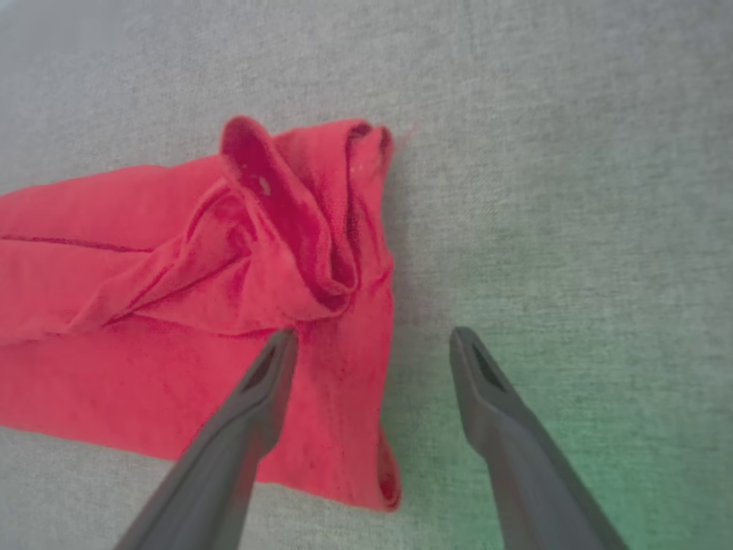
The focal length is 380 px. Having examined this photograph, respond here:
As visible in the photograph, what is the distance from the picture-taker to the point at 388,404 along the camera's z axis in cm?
11.6

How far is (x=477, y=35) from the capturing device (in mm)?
128

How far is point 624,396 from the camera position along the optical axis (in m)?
0.10

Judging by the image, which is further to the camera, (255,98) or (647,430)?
(255,98)

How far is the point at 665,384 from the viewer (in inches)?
3.66

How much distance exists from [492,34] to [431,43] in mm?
21

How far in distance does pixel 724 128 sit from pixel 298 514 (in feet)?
0.56

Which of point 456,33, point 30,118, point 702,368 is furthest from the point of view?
point 30,118

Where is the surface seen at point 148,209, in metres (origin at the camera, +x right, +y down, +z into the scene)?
(-0.078, -0.024, 0.134)

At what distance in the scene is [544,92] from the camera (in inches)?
4.53

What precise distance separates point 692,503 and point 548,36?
0.14 metres

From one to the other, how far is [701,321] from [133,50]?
27.0 centimetres

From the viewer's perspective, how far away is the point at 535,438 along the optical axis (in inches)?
2.67

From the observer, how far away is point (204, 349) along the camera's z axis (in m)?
0.13

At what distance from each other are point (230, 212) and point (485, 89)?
9.1cm

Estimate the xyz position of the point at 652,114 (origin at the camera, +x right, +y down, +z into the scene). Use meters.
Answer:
(0.081, -0.045, 0.104)

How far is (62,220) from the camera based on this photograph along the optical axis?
0.510 feet

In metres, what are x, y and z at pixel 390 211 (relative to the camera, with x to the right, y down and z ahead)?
(0.008, -0.021, 0.124)

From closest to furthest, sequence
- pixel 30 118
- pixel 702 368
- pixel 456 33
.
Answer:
pixel 702 368 < pixel 456 33 < pixel 30 118

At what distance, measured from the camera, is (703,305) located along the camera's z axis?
0.09 metres

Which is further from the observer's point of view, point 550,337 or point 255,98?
point 255,98

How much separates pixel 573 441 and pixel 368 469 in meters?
0.06

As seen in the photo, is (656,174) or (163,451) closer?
(656,174)
